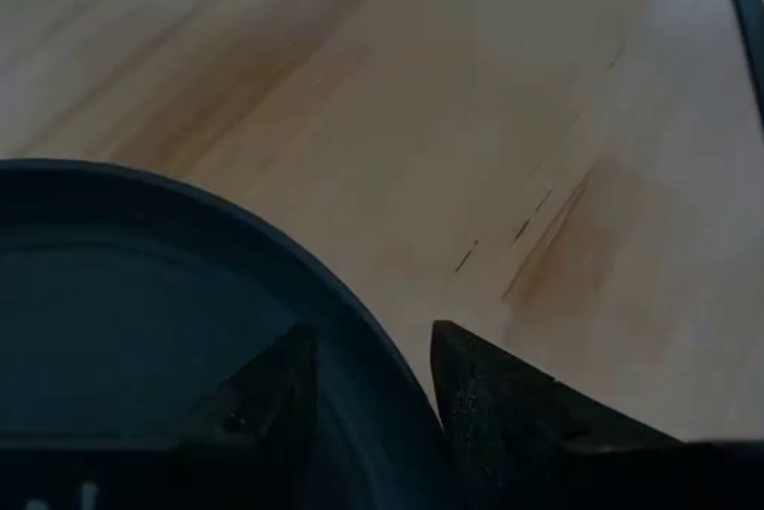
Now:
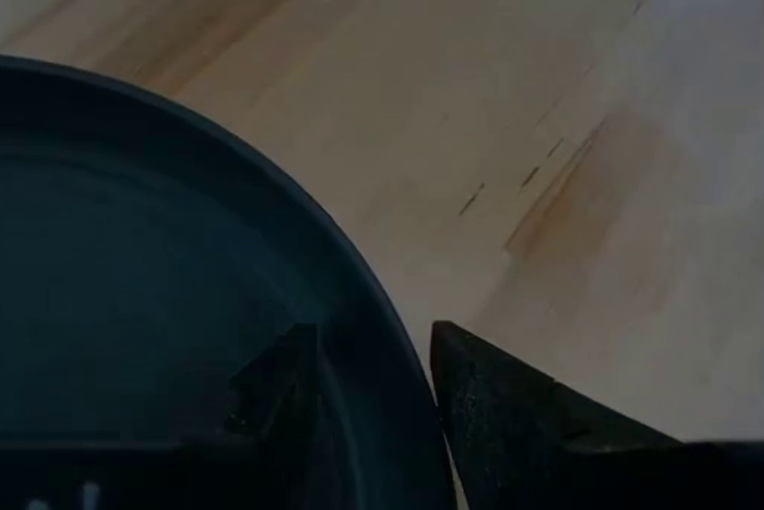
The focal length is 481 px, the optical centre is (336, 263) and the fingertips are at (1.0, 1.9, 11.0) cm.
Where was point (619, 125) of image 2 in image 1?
[606, 175]
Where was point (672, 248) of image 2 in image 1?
[671, 288]
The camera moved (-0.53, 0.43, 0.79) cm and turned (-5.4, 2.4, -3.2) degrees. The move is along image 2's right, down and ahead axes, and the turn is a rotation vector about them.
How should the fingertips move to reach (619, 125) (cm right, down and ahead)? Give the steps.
Same point in image 1: (606, 175)
Lens distortion: small
With the camera's turn undone = (606, 175) rotated by (5.4, -2.4, 3.2) degrees = (591, 145)
Disparity in x = 591 − 619 = -28 px
Pixels from centre = 591 − 336 = 255 px
Depth = (focal length × move right − pixels from centre × move ahead) ÷ disparity = (481 × (-0.53) − 255 × 0.79) ÷ (-28) = (-254.93 − 201.45) ÷ (-28) = -456.38 ÷ (-28) = 16.3 cm
Right of the camera = (x − centre x) × depth ÷ focal length = (619 − 336) × 16.3 ÷ 481 = 9.6 cm
Down from the camera = (y − centre y) × depth ÷ focal length = (125 − 263) × 16.3 ÷ 481 = -4.7 cm
From the fingertips = (right, down, depth) − fingertips = (9.6, -4.7, 16.3) − (1.0, 1.9, 11.0) = (8.6, -6.6, 5.3) cm
Would the fingertips close on that exact spot? no
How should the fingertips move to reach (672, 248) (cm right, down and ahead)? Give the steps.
Same point in image 1: (671, 288)
Lens distortion: small
With the camera's turn undone = (671, 288) rotated by (5.4, -2.4, 3.2) degrees = (641, 260)
Disparity in x = 641 − 672 = -31 px
Pixels from centre = 641 − 336 = 305 px
Depth = (focal length × move right − pixels from centre × move ahead) ÷ disparity = (481 × (-0.53) − 305 × 0.79) ÷ (-31) = (-254.93 − 240.95) ÷ (-31) = -495.88 ÷ (-31) = 16.0 cm
Right of the camera = (x − centre x) × depth ÷ focal length = (672 − 336) × 16.0 ÷ 481 = 11.2 cm
Down from the camera = (y − centre y) × depth ÷ focal length = (248 − 263) × 16.0 ÷ 481 = -0.5 cm
From the fingertips = (right, down, depth) − fingertips = (11.2, -0.5, 16.0) − (1.0, 1.9, 11.0) = (10.2, -2.4, 5.0) cm
Would the fingertips close on that exact spot? no
